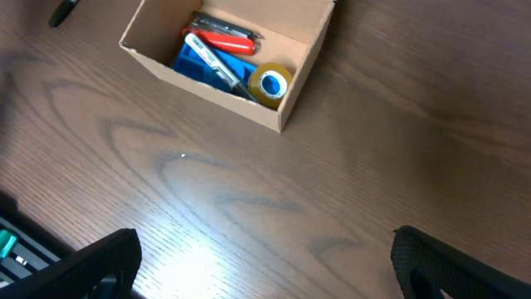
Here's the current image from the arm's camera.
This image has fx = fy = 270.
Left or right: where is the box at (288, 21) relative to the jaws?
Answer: Right.
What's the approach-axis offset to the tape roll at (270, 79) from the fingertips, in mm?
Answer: 271 millimeters.
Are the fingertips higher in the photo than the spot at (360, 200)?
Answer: No.
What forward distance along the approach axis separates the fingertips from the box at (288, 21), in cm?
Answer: 30.8 centimeters.
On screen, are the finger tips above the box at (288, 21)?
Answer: No.
